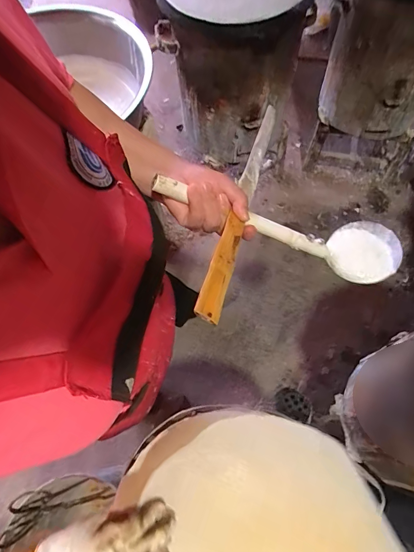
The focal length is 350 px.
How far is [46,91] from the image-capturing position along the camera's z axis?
10.20 inches

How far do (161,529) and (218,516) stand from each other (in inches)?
4.58

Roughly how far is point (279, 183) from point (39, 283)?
148.0 cm

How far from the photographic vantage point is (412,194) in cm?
163.3

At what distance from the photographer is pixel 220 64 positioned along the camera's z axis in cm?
97.4

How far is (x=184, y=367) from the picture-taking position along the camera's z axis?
128.6cm

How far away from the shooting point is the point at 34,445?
29.3 centimetres

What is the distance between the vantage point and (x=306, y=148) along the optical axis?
163.8cm

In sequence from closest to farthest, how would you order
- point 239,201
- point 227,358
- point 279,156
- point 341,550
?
1. point 239,201
2. point 341,550
3. point 227,358
4. point 279,156

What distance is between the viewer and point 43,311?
0.256m

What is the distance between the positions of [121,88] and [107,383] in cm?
111.9

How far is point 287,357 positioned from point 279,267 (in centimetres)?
34.4

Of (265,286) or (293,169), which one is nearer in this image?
(265,286)

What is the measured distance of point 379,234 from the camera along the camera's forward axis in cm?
50.9

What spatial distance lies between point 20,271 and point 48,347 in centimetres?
6.3

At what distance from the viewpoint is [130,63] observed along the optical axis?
3.524 feet

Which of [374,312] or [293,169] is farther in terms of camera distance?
[293,169]

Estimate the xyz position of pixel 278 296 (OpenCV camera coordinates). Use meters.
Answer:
(0.281, 0.082, 1.379)

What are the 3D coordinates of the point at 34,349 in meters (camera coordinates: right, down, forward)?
(-0.123, 0.052, 0.252)

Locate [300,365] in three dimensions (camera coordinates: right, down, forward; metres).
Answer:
(0.334, 0.319, 1.261)

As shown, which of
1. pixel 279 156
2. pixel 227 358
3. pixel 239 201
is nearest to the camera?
pixel 239 201

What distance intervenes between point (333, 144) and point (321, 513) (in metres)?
1.657

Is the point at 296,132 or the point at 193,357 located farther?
the point at 296,132
